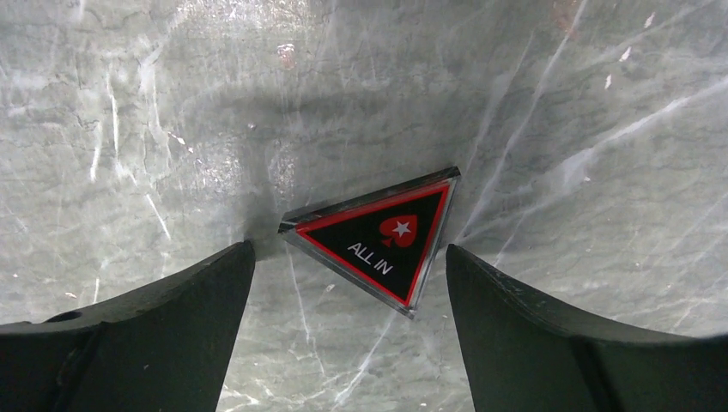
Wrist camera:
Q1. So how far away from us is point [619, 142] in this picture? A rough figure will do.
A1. Point [619, 142] sits about 5 inches away.

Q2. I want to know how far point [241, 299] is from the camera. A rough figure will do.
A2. Looks like 5 inches.

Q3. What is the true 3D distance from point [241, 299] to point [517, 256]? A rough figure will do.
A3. The distance is about 4 inches.

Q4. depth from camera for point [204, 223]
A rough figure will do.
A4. Close to 6 inches.

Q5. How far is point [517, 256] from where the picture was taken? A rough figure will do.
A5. I'd estimate 6 inches.

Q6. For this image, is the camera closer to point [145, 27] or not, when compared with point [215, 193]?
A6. Yes

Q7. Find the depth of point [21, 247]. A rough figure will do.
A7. Depth: 6 inches.

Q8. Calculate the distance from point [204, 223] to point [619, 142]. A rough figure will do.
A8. About 6 inches apart.

